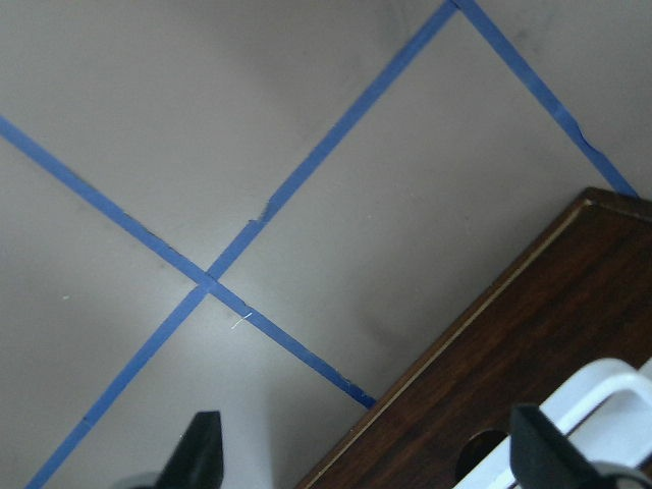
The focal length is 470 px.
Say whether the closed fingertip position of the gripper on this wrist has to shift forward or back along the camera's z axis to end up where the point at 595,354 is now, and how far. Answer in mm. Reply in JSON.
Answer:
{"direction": "forward", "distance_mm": 82}

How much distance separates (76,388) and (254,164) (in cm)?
20.6

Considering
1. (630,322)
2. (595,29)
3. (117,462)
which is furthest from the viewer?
(117,462)

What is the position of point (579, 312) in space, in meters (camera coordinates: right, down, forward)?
(0.141, 0.040, 0.267)

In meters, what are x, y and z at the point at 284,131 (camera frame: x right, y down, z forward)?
(-0.030, -0.070, 0.302)

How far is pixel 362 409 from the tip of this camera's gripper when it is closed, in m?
0.219

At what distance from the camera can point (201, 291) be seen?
1.069ft

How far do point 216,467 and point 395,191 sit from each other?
22.3 cm

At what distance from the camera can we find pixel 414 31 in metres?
0.294

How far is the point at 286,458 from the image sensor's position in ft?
1.217

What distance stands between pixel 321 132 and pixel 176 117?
0.091 m

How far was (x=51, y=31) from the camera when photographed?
273 mm

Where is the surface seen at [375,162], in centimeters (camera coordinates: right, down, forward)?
(2.9, -5.3, 31.4)

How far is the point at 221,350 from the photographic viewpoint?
339mm

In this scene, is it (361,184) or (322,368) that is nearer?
(361,184)

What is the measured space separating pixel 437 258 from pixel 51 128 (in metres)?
0.265

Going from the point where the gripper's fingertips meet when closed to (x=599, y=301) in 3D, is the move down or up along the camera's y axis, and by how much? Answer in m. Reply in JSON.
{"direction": "up", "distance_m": 0.027}

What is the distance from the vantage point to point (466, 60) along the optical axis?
30.2 cm

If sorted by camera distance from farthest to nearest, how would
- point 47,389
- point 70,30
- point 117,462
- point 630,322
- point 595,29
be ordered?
point 117,462, point 47,389, point 595,29, point 70,30, point 630,322

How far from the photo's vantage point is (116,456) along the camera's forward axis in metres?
0.354

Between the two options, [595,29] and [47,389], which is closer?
[595,29]

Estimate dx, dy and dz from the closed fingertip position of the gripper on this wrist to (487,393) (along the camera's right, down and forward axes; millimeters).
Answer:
(82, 31, 122)

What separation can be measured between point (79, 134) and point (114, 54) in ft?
0.176

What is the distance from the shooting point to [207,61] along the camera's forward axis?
0.286 metres

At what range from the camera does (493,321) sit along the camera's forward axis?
0.319 m

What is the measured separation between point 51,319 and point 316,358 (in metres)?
0.185

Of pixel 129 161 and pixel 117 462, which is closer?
pixel 129 161
